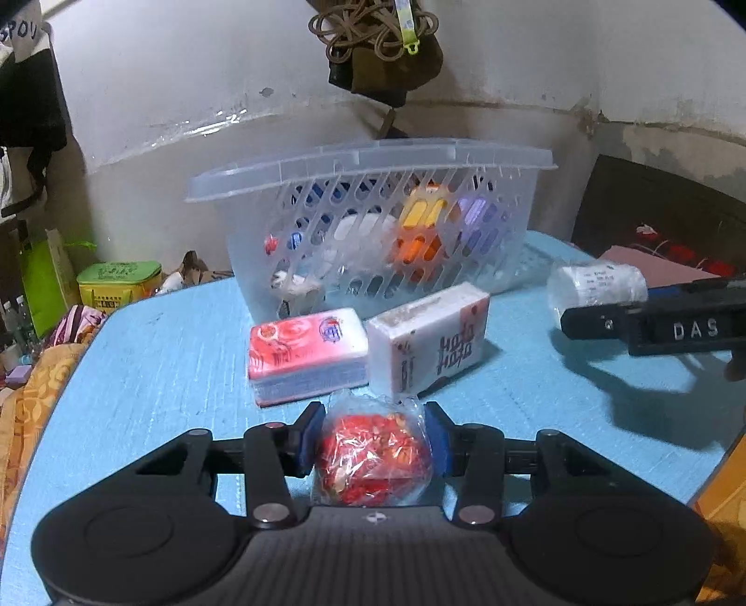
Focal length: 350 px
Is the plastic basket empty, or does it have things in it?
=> It has several colourful things in it.
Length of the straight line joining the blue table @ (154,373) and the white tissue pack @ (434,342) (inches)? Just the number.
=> 8.1
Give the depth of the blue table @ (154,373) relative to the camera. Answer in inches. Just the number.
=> 8.9
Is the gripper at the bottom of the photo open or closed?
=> It is partly open, with a gap between its two fingers.
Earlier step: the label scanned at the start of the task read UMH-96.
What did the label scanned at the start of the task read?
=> UMH-96
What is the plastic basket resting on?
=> The plastic basket is on the blue table.
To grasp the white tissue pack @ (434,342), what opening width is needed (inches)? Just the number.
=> 1.8
